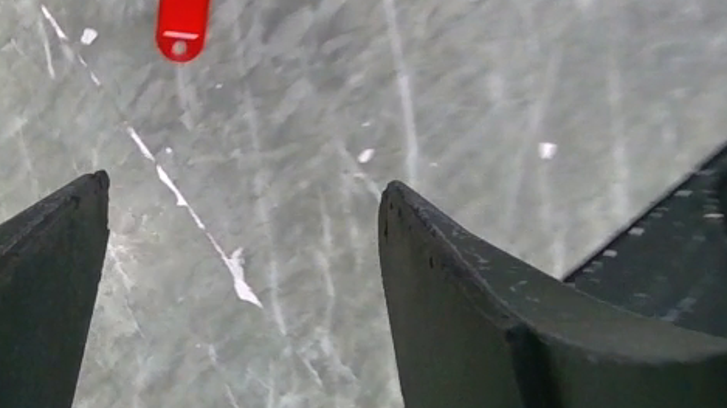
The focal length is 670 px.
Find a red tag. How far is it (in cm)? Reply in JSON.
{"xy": [183, 3], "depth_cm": 29.3}
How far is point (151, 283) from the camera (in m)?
0.31
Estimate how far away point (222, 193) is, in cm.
31.4
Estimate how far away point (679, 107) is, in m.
0.38
